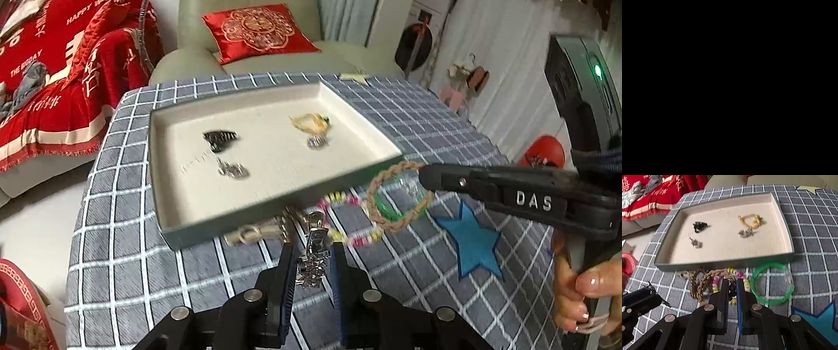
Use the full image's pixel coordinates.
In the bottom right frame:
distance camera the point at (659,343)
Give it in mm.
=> Around 48 millimetres.
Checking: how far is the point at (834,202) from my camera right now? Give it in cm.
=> The camera is 27.3 centimetres from the point at (834,202).
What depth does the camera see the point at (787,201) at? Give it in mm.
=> Looks like 314 millimetres.
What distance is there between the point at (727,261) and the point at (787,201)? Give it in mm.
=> Estimated: 266 millimetres.
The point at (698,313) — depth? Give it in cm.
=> 7.3 centimetres or so.
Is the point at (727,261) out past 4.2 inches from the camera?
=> yes
